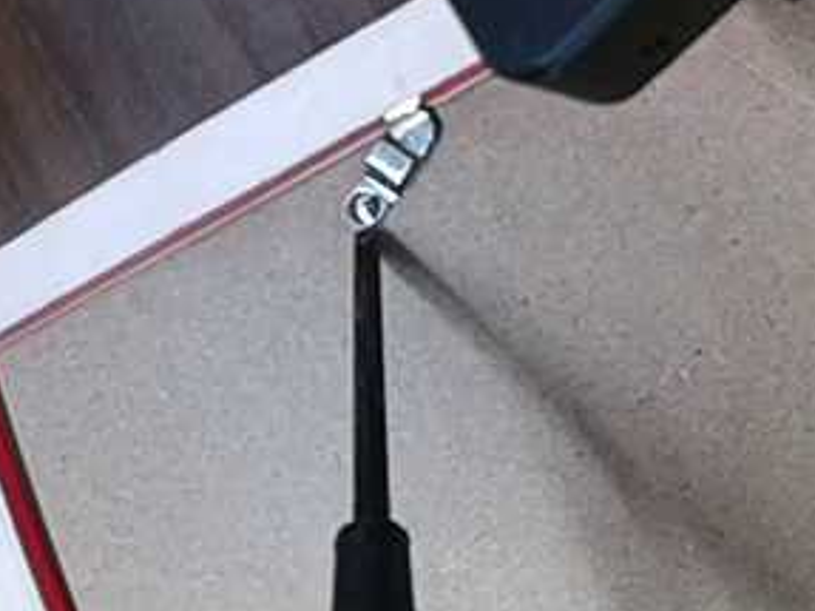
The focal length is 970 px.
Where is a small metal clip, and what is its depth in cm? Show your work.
Position in the image: (390, 166)
Opposite edges: (350, 220), (427, 108)
Size in the image = sqrt((427 - 350)^2 + (220 - 108)^2) = 136 px
True size ≈ 2.4 cm
Distance from the camera = focal length * true size / size in the image = 970 * 2.4 / 136 = 17.1 cm
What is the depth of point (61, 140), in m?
0.212
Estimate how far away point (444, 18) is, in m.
0.168
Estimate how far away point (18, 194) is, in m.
0.214
